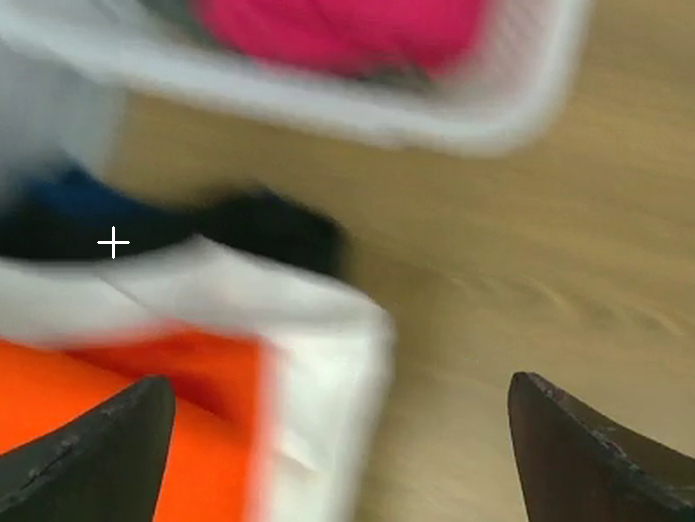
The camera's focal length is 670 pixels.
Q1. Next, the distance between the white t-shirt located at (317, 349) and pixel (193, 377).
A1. 0.061 meters

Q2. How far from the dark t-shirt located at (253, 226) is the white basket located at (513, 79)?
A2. 0.140 meters

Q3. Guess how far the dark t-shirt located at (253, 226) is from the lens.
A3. 0.333 meters

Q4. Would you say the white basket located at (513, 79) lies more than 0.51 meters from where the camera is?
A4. no

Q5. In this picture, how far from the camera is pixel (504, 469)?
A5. 0.354 meters

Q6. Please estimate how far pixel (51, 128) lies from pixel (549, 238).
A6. 0.281 meters

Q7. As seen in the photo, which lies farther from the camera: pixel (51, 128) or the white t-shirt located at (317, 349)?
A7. pixel (51, 128)

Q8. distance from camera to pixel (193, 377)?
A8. 0.286 meters

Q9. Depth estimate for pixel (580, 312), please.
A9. 0.362 meters

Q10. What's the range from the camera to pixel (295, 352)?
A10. 0.312 meters

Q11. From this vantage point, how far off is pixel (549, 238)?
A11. 0.366 meters

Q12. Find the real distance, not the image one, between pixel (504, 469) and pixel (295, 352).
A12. 0.135 meters

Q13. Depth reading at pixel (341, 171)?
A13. 0.370 meters

